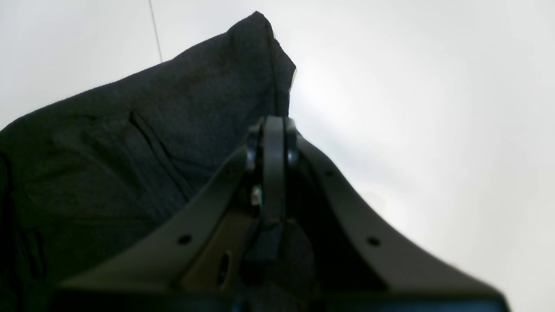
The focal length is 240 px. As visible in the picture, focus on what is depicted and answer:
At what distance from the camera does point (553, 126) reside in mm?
168

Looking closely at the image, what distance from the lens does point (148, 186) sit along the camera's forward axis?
0.19 metres

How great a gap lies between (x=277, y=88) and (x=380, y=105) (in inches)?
3.15

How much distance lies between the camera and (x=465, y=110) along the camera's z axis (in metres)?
0.17

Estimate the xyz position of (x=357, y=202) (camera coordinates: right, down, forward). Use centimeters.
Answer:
(2.4, 1.4, 7.1)

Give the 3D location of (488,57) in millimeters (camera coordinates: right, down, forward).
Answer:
(155, -73, 173)

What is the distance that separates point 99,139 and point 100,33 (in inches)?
3.83

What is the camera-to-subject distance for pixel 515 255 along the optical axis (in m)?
0.17

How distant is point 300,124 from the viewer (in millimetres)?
189

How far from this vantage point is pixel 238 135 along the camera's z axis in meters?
0.19

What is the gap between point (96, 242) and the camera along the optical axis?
20.8 centimetres

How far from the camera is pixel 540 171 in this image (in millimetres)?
170

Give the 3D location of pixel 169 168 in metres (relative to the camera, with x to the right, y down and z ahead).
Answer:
(-0.088, 0.010, 0.192)

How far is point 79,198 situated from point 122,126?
78mm

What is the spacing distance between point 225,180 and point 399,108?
154 millimetres

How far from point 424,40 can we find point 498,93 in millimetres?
66

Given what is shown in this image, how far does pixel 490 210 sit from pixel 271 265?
0.545 ft

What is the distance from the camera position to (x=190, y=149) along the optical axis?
0.636 ft
